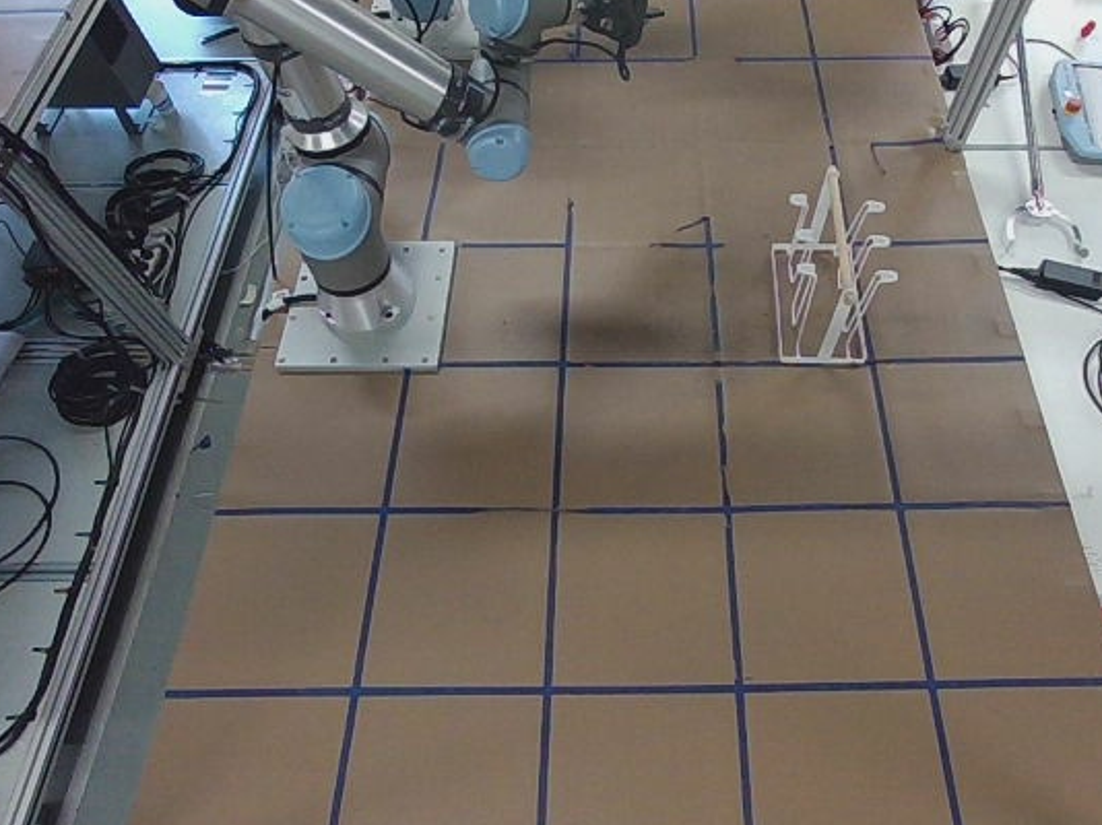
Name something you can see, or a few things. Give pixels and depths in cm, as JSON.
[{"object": "black power adapter", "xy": [1051, 271], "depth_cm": 133.3}, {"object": "white wire cup rack", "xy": [830, 318], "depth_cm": 107.4}]
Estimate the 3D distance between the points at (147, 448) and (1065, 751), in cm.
196.6
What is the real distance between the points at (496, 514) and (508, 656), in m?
0.194
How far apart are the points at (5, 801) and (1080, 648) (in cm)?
189.7
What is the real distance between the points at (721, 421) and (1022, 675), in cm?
50.2
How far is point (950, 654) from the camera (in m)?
0.955
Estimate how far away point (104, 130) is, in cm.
237.9
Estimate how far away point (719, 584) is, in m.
1.004
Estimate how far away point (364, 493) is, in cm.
107.3
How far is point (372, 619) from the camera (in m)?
0.984
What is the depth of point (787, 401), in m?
1.143
